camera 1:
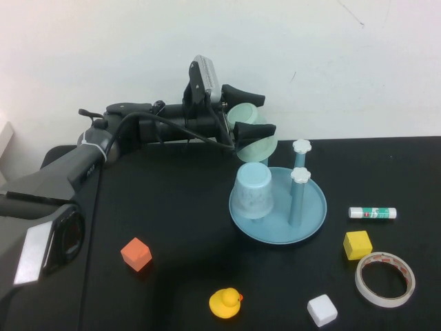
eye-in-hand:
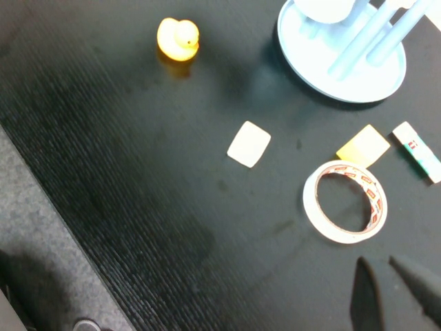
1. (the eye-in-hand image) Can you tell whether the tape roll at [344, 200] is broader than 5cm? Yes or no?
Yes
